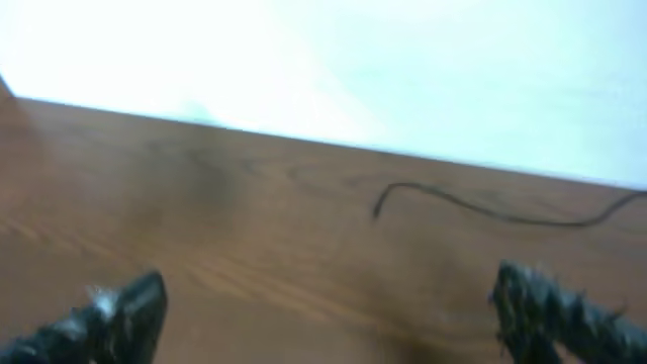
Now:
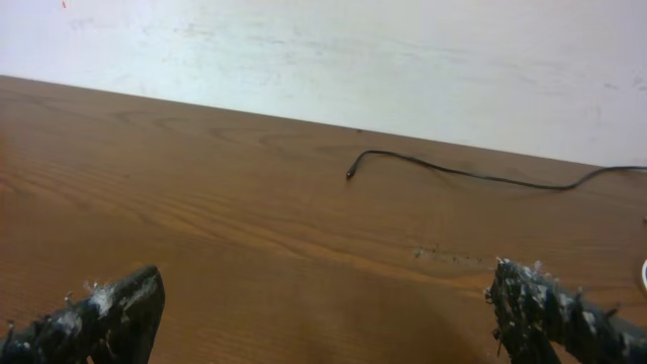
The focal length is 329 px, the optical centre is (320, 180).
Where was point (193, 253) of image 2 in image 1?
[237, 316]
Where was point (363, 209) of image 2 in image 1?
[386, 259]
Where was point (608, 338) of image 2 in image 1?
on the gripper
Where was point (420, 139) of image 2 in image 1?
[443, 161]
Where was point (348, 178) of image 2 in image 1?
[373, 218]
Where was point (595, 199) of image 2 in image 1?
[620, 236]
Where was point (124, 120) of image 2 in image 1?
[159, 153]
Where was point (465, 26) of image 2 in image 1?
[492, 57]
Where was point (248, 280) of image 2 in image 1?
[286, 346]
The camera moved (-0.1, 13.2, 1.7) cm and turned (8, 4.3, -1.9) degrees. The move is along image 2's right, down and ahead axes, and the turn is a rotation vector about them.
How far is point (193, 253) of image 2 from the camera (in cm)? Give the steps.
Match in image 1: (237, 316)
Lens distortion: small
Corrected for the turn = (237, 316) rotated by (-8, -4.3, 1.9) degrees = (197, 374)
Disparity in y = 374 - 253 = 121 px
Pixels from centre = 374 - 180 = 194 px
Depth = (focal length * move down - pixels from centre * move ahead) / disparity = (329 * 13.2 - 194 * 1.7) / 121 = (4342.8 - 329.8) / 121 = 4013 / 121 = 33.2 cm
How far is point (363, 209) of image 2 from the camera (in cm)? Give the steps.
Match in image 1: (386, 259)
Lens distortion: small
Corrected for the turn = (386, 259) rotated by (-8, -4.3, 1.9) degrees = (359, 310)
Disparity in y = 310 - 209 = 101 px
Pixels from centre = 310 - 180 = 130 px
Depth = (focal length * move down - pixels from centre * move ahead) / disparity = (329 * 13.2 - 130 * 1.7) / 101 = (4342.8 - 221) / 101 = 4121.8 / 101 = 40.8 cm
